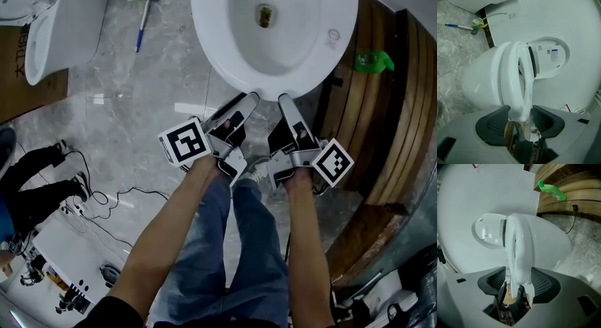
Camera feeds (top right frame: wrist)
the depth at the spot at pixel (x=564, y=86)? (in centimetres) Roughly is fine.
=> 76 cm
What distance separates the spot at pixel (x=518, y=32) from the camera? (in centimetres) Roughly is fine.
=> 49 cm
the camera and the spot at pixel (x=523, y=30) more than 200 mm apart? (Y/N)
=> Y
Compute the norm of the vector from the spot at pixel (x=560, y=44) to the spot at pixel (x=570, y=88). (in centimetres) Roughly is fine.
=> 82 cm
